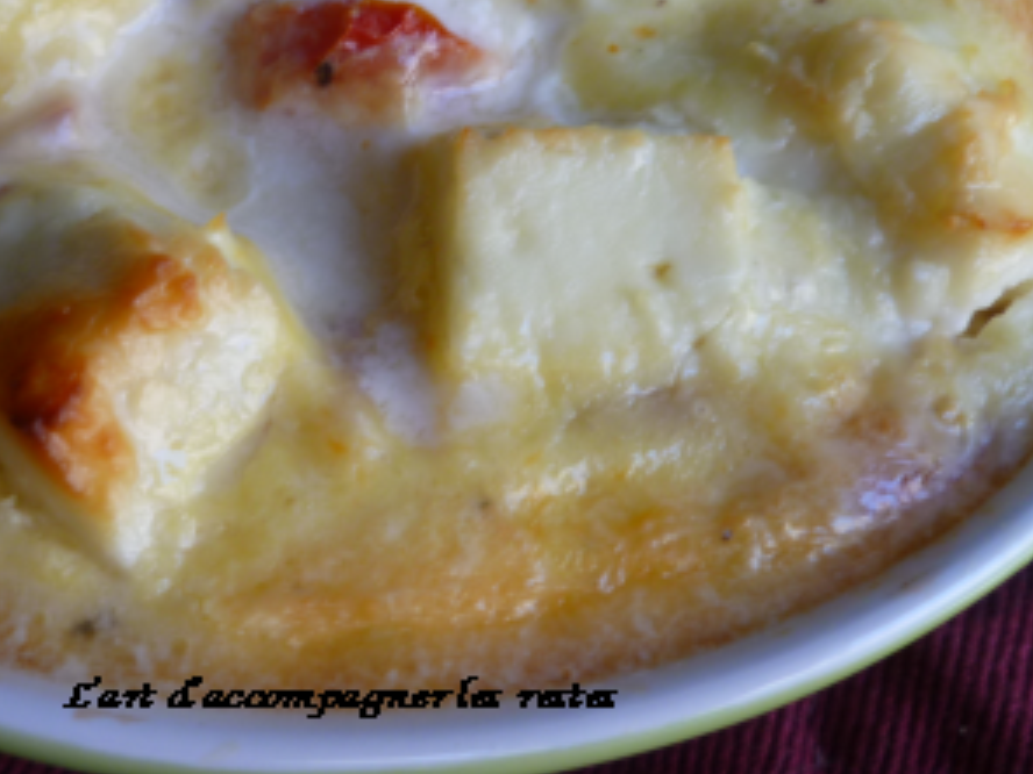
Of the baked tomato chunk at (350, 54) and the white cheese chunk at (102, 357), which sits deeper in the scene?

baked tomato chunk

